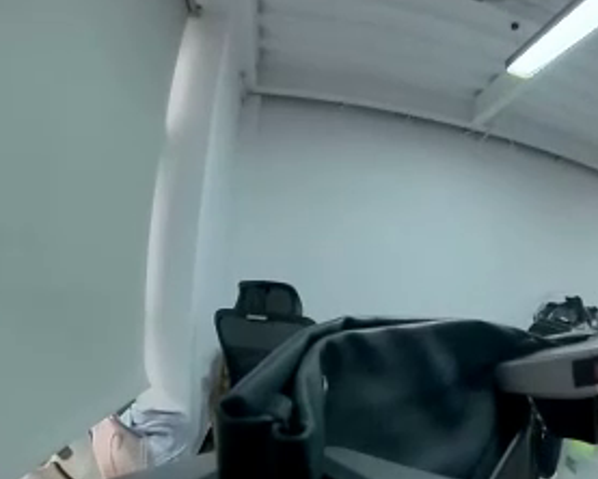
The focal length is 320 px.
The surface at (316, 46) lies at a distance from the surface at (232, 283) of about 191 cm.
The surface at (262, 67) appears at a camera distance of 256 cm.
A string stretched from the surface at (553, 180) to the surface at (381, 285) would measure 226 cm.
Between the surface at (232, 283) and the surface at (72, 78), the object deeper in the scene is the surface at (232, 283).
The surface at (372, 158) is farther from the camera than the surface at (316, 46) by 42 cm.
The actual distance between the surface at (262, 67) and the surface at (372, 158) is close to 117 cm.
